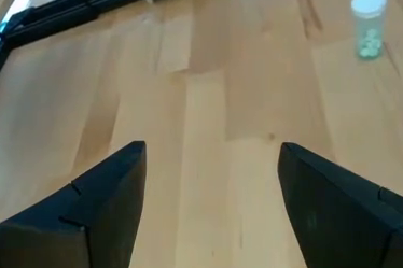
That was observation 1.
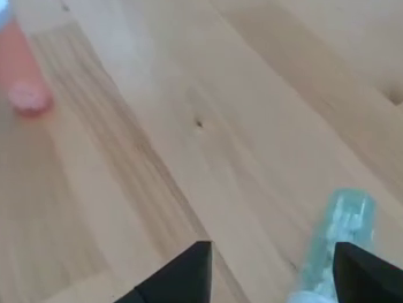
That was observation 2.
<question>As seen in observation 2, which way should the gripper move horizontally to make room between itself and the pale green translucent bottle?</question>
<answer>left</answer>
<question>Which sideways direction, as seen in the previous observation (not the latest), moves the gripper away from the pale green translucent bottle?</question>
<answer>left</answer>
